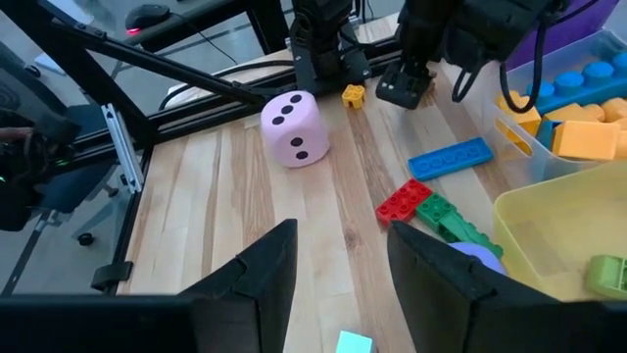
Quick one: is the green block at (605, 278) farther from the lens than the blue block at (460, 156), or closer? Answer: closer
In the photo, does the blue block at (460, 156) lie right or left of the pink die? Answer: right
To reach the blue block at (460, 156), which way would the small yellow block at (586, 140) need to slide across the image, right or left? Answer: left
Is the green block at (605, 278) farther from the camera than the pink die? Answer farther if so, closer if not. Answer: closer
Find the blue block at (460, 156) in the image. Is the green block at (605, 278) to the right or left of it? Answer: right
